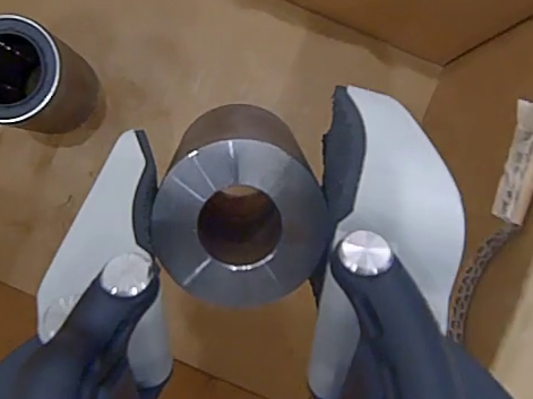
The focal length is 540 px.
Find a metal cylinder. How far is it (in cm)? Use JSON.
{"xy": [13, 72], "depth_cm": 27.5}
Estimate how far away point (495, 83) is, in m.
0.226
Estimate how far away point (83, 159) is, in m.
0.312
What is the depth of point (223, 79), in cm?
31.4
